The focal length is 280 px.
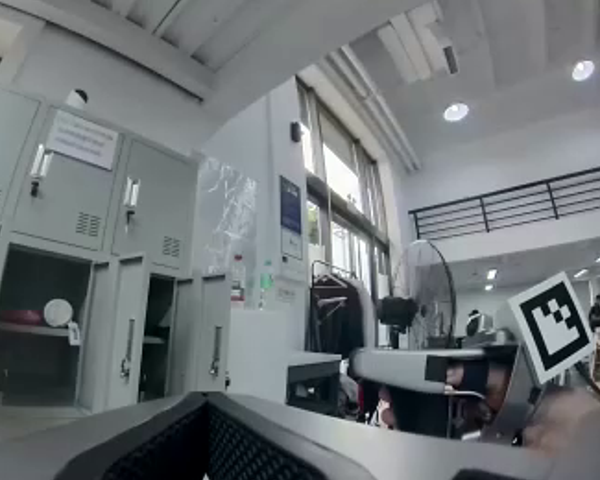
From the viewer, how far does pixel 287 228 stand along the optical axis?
2333 mm

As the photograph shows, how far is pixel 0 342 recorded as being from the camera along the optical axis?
0.56 m

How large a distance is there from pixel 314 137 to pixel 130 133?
3.36 meters

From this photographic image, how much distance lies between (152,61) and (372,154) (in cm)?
533.4

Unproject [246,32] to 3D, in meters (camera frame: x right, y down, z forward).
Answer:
(-0.241, -1.288, 1.512)

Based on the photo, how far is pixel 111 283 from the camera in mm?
572

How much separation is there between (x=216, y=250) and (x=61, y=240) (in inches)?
25.27

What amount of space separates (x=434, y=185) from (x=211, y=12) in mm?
6214

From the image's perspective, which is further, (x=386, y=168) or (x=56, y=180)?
(x=386, y=168)

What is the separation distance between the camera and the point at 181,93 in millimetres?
1638

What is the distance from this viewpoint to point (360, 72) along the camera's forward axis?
14.426ft

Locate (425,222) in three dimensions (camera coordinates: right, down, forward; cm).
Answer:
(283.7, -39.6, 653.0)

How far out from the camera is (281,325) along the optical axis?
124.4 centimetres

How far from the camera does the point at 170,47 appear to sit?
4.855ft

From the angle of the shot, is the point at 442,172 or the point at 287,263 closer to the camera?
the point at 287,263

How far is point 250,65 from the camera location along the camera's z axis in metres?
1.57

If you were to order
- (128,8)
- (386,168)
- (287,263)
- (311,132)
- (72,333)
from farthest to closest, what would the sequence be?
(386,168) > (311,132) > (287,263) > (128,8) > (72,333)

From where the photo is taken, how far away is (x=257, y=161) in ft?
7.12

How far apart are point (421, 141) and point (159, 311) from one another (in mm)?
6764

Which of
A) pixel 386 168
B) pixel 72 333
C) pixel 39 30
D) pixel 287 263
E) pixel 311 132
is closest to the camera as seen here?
pixel 72 333

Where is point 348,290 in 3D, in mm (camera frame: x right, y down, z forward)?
(415, 425, 2458)

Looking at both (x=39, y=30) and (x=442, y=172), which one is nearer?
(x=39, y=30)

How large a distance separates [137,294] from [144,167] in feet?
1.68
